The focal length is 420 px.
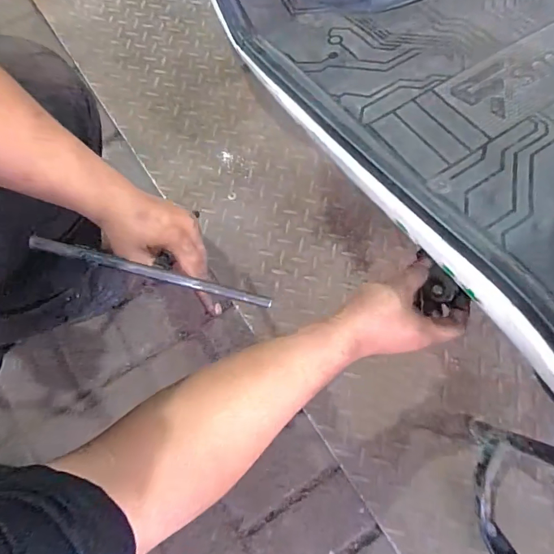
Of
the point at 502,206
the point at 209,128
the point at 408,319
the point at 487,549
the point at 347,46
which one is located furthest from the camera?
the point at 209,128

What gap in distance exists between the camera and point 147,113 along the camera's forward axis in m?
0.86

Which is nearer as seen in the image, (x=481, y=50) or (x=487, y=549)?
(x=481, y=50)

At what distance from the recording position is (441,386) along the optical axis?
68.7 centimetres

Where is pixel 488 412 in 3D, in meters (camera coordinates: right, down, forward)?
(0.341, 0.220, 0.674)

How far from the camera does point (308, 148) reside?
843 mm

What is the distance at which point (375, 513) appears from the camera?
2.088 ft

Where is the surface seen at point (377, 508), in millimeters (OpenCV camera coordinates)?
(154, 354, 638)

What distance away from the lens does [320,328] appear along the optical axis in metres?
0.39

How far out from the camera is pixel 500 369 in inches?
27.43

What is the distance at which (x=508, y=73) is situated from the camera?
1.338 feet

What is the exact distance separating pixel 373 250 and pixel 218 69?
523 mm

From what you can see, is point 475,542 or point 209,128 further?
point 209,128

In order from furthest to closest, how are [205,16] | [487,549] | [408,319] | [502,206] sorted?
[205,16] → [487,549] → [408,319] → [502,206]

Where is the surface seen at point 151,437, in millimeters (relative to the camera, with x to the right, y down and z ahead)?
(-97, 125, 324)

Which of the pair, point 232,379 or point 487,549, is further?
point 487,549

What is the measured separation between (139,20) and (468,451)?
3.576ft

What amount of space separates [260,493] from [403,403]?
268mm

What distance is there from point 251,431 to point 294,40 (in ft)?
1.36

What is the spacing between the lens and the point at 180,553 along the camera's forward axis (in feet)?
2.04

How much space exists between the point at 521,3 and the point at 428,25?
104mm

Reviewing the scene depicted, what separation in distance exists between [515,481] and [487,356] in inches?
7.59

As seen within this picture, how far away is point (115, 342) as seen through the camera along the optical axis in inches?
28.77
